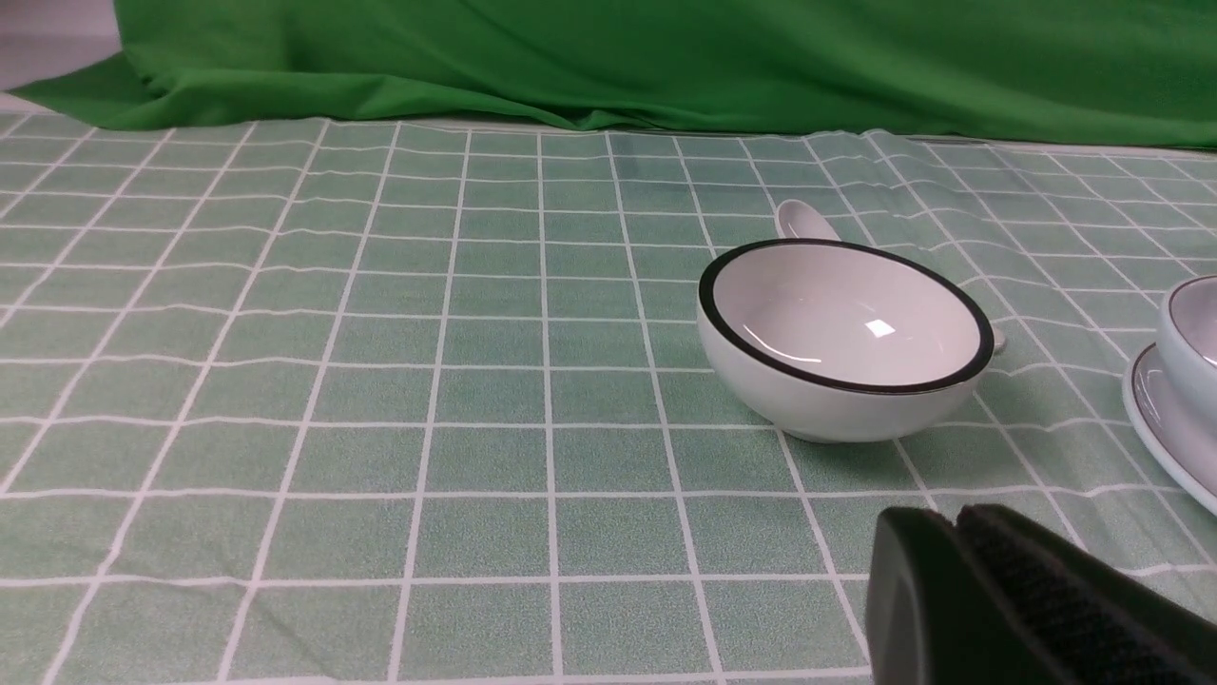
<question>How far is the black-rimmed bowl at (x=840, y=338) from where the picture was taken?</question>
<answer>It's 37.8 cm away.</answer>
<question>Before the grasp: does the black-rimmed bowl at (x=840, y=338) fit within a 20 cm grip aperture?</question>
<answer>yes</answer>
